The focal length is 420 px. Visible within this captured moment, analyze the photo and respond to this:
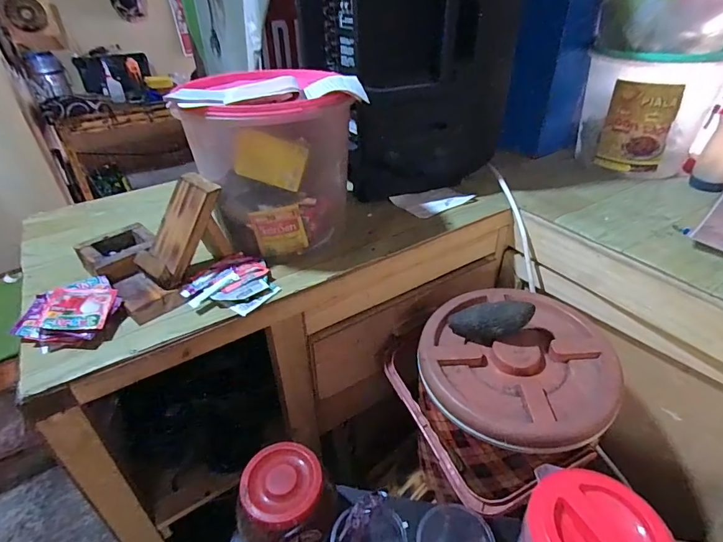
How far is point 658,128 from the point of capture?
31.10 inches

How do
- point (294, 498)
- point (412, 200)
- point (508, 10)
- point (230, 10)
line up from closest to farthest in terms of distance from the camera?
point (294, 498)
point (508, 10)
point (412, 200)
point (230, 10)

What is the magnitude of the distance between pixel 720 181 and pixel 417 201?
0.567 metres

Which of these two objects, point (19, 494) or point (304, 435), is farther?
point (19, 494)

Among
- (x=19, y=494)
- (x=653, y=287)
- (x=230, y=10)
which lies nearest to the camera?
(x=653, y=287)

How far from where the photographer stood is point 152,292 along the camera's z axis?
0.566 meters

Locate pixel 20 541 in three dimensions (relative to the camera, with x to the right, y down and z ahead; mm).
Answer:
(-986, 781, 1211)

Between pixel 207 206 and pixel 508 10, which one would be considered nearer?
pixel 207 206

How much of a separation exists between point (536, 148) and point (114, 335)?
0.874m

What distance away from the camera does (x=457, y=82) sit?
692 mm

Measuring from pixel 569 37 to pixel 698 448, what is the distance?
772 mm

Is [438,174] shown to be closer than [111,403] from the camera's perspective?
No

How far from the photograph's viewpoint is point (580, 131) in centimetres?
92.8

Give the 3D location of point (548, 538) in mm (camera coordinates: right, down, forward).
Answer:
(173, 247, 386)

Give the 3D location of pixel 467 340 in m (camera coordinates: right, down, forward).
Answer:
(0.160, 0.106, 0.634)

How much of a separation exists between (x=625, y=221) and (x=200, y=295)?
700mm

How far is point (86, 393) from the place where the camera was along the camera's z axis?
486 millimetres

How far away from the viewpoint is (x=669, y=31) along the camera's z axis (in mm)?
714

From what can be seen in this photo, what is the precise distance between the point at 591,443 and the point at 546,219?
1.241ft

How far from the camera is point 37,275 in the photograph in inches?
25.70

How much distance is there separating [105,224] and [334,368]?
48.3 centimetres

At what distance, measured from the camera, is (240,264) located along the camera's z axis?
0.618 m

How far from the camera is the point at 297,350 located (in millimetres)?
644
